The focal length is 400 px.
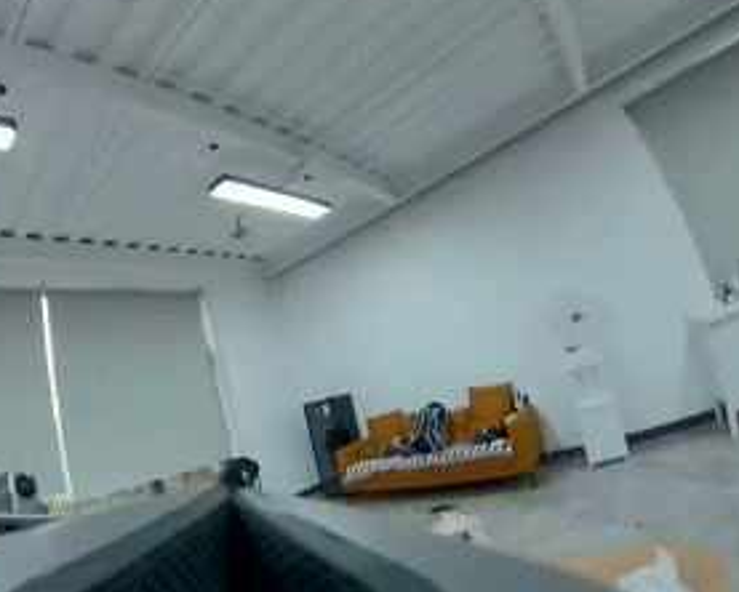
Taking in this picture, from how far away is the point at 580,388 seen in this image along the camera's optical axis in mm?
3021

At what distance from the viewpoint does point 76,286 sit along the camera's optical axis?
2.96 meters

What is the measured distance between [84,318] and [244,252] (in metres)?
1.99

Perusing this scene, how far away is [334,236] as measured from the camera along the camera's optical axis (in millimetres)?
4434

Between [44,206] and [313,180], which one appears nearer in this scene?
[44,206]

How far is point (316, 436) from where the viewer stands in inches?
164.72

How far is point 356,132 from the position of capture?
303.0 cm

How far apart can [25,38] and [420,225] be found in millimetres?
3563

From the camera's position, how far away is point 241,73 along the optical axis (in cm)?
202.7

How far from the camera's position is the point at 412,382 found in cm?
407.4

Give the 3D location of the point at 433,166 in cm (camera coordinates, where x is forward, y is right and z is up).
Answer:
(382.2, 63.3, 120.6)

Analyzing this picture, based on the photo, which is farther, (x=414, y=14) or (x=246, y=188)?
(x=246, y=188)

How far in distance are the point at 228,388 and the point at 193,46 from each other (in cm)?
328.4

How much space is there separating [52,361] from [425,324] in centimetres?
345.6

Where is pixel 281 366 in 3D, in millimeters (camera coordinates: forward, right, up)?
(4712, -1031, -858)

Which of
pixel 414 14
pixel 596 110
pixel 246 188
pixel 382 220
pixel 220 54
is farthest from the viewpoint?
pixel 382 220

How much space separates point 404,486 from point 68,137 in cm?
369.7

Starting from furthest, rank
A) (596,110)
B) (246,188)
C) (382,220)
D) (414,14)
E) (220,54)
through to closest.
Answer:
(382,220) > (596,110) > (246,188) > (414,14) > (220,54)

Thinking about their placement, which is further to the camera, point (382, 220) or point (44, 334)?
point (382, 220)

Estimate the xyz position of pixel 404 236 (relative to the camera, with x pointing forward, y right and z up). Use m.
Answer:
(4.185, 0.362, 0.607)

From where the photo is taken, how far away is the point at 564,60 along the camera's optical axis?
9.466ft

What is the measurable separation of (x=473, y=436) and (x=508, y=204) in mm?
2005

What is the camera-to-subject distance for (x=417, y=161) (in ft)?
12.56
